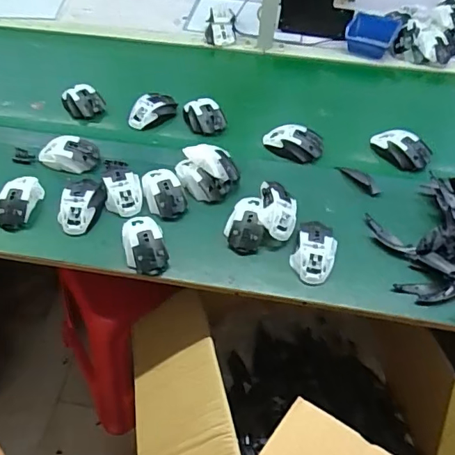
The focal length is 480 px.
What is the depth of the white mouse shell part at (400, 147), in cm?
95.2
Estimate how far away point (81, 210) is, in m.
0.822
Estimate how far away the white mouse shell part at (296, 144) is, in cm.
95.2
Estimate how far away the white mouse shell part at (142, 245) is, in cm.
79.3
